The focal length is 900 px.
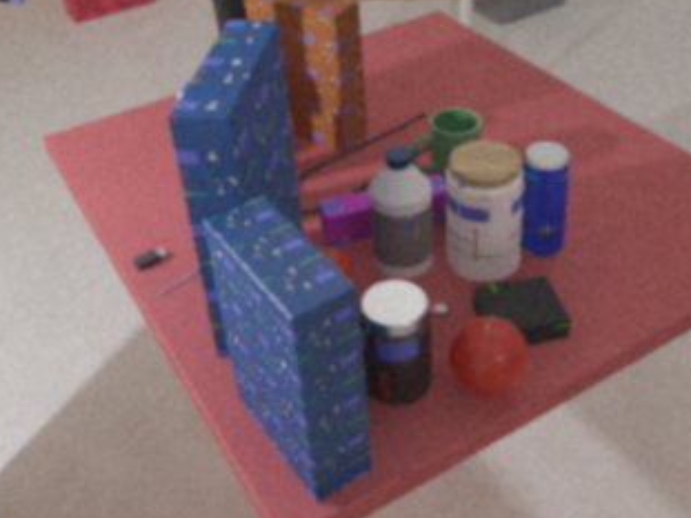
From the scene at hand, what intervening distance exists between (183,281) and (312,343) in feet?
1.313

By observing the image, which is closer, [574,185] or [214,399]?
[214,399]

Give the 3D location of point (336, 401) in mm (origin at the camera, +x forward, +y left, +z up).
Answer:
(778, 7, -118)

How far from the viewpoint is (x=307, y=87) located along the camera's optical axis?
1244 millimetres

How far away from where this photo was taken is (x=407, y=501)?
163.6 cm

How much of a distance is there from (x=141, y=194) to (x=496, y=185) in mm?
517

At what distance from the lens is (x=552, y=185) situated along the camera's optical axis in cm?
99.8

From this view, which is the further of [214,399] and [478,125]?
[478,125]

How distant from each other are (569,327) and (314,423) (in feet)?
1.067

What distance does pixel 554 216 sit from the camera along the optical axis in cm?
102.7

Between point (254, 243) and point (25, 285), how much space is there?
1550 mm

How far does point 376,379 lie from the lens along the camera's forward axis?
2.941 feet

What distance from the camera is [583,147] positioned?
4.074ft

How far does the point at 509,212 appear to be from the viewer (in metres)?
0.984

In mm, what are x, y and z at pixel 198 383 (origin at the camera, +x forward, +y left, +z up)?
(961, 151, -127)

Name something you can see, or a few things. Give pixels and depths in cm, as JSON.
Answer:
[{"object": "can", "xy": [545, 198], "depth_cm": 101.1}, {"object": "jar", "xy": [483, 210], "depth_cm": 97.4}, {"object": "box", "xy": [234, 141], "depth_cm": 81.0}]

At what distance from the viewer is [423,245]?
1041mm
